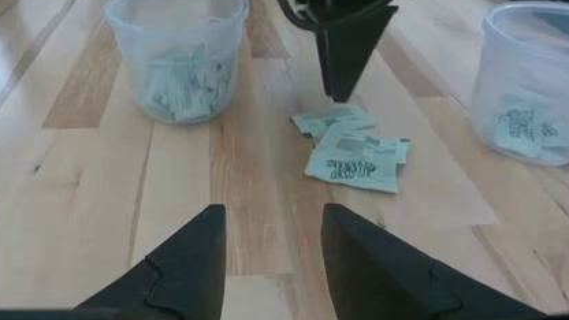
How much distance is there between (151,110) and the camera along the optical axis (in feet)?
1.111

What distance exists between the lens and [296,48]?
1.543 feet

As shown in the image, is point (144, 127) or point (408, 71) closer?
point (144, 127)

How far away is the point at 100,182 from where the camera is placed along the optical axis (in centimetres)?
28.8

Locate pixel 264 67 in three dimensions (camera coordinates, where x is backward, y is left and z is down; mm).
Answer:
(-433, 20, -91)

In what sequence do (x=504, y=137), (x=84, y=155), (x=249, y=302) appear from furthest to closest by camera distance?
(x=504, y=137), (x=84, y=155), (x=249, y=302)

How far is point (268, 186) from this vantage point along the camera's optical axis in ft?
0.975

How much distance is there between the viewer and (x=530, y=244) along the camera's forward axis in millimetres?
276

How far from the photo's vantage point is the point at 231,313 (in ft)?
0.727

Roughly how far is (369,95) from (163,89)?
183 mm

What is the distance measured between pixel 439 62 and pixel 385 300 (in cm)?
42.6

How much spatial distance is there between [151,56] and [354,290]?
25.2 centimetres

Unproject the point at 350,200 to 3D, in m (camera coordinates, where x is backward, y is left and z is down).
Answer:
(-0.293, -0.041, 0.026)

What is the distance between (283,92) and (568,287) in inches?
9.58

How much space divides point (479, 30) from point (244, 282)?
17.37 inches

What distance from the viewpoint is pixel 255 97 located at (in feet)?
1.270

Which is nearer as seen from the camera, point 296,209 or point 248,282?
point 248,282

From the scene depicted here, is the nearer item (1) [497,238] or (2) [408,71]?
(1) [497,238]

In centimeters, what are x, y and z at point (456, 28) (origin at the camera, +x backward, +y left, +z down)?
(-53.5, -19.8, -15.4)

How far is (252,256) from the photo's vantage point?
9.88 inches

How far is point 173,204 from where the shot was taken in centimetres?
27.7

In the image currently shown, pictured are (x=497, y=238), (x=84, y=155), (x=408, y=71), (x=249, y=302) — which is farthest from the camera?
(x=408, y=71)

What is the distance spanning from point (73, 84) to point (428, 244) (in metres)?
0.324
